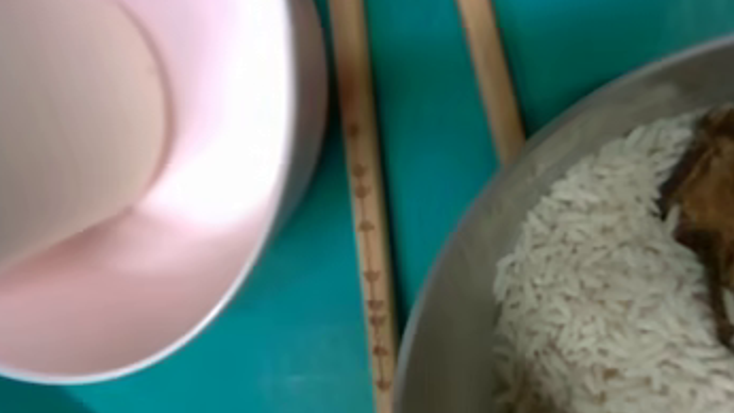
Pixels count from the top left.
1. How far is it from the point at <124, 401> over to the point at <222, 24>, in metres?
0.112 m.
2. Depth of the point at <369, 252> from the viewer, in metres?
0.163 m.
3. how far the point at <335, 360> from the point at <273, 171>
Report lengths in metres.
0.051 m.
